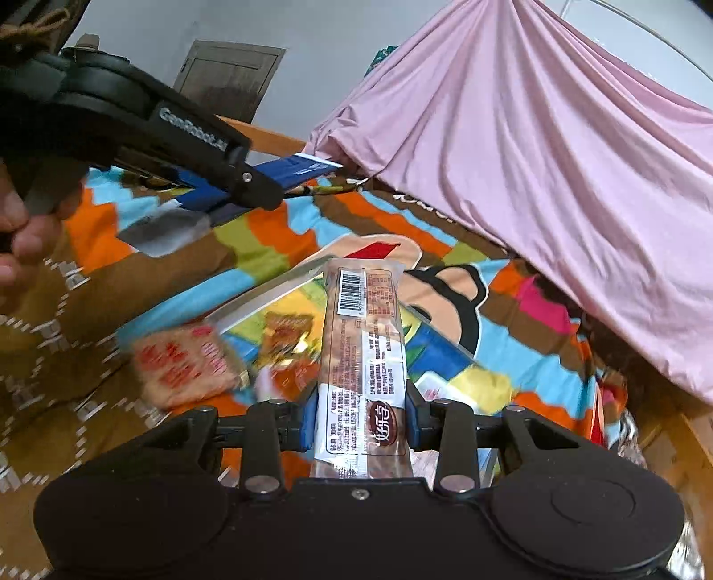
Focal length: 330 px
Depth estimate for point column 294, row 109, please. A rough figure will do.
Around 47 in.
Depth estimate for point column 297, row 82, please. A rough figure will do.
Around 46 in.
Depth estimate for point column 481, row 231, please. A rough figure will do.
Around 26 in.
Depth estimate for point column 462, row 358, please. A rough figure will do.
Around 19 in.
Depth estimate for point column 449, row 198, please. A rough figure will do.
Around 28 in.
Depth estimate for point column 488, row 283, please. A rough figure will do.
Around 23 in.
